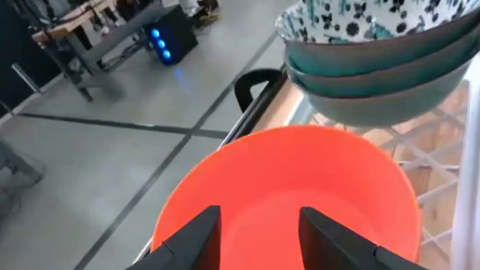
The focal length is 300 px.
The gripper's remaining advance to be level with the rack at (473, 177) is 6.1 centimetres.
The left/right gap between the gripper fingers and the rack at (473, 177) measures 12.2 centimetres to the right.
